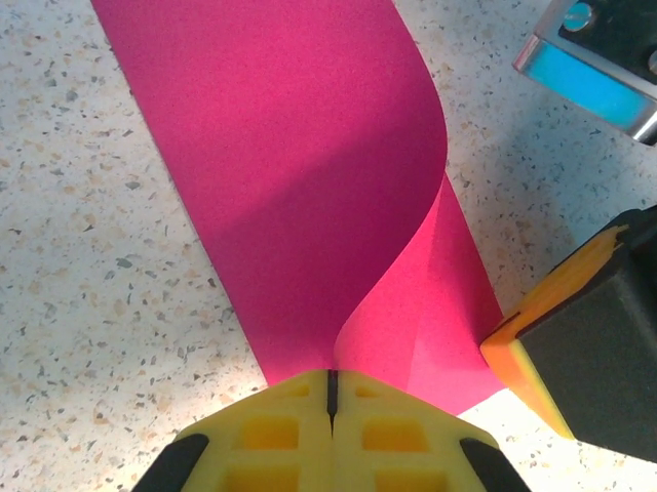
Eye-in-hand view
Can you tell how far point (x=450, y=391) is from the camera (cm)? 15.4
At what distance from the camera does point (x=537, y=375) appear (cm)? 11.9
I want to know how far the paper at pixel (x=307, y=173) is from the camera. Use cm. 14.6
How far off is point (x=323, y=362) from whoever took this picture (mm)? 146
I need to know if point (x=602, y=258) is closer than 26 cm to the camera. yes
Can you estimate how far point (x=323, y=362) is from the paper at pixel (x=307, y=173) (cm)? 6.9
